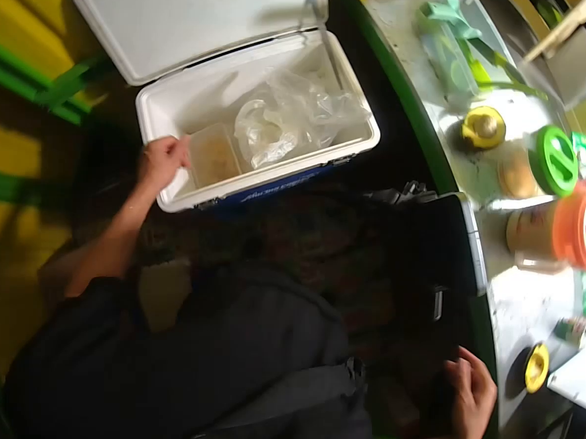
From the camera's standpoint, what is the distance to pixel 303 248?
1.421 meters

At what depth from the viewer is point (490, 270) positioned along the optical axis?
20.95 inches

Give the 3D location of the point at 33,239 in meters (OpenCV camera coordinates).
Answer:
(-1.201, 0.101, 1.031)

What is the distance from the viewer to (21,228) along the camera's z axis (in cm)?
94.9

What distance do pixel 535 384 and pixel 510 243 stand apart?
37.1 cm

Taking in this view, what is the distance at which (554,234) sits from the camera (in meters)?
0.378

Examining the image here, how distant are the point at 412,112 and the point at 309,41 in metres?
0.290

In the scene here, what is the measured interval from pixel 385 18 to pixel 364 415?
2.416ft

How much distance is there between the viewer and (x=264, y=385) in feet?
0.700

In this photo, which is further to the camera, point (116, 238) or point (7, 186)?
point (7, 186)

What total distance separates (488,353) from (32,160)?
1933 mm

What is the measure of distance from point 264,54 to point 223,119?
240mm

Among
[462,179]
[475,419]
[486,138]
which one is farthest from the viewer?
[462,179]

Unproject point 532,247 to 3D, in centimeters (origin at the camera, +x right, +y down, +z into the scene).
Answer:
(45.8, 5.4, 44.3)

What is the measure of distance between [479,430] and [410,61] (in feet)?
2.252

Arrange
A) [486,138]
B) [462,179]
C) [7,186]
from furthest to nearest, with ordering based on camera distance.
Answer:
1. [7,186]
2. [462,179]
3. [486,138]

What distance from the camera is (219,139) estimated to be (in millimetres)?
783

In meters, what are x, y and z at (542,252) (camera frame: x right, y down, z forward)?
(0.459, 0.061, 0.417)

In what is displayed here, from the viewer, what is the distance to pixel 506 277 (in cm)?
52.7

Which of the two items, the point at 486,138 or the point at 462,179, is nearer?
the point at 486,138

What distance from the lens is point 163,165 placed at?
49.4 cm

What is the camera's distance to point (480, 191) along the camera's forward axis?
542 mm
